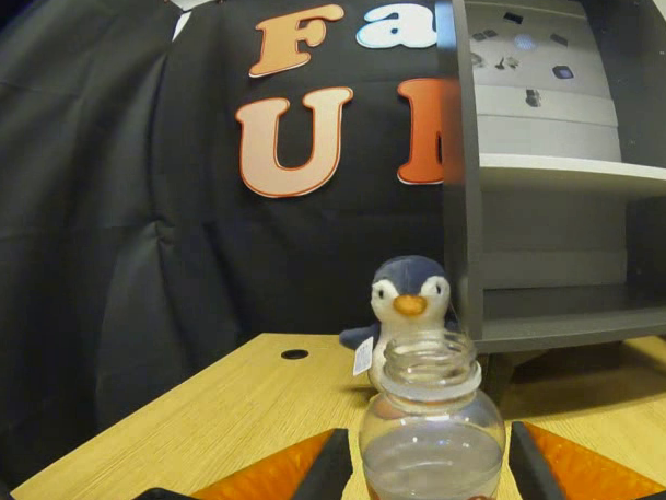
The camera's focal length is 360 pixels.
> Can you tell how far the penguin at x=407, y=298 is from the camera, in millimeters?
about 430 mm
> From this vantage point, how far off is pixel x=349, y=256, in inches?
about 34.2 in
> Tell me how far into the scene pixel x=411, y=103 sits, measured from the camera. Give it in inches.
about 31.2 in
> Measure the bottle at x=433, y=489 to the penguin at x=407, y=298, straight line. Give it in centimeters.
about 33.3 cm
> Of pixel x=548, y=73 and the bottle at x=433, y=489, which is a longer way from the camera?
pixel x=548, y=73
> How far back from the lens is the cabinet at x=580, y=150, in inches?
about 21.4 in
